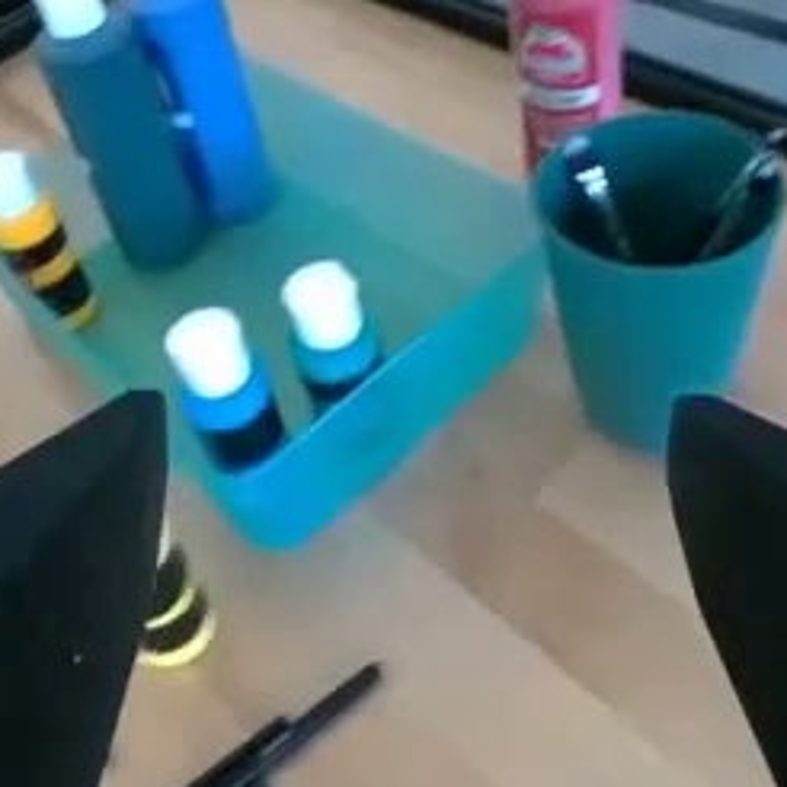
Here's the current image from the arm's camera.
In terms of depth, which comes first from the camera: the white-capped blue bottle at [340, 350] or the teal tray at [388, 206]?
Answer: white-capped blue bottle
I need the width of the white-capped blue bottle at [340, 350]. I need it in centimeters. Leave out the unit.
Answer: 3.1
